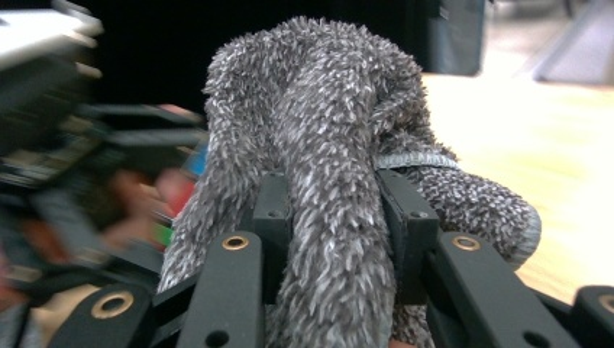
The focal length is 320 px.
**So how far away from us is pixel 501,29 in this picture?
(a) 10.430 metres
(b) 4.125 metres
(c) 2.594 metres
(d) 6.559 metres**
c

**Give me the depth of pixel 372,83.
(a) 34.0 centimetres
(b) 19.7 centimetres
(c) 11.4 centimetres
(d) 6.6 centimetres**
c

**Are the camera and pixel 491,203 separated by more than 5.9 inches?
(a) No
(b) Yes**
a

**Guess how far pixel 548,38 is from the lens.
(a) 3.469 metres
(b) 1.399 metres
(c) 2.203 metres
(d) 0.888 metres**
c

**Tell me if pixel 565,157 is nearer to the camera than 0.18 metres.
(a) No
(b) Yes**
a

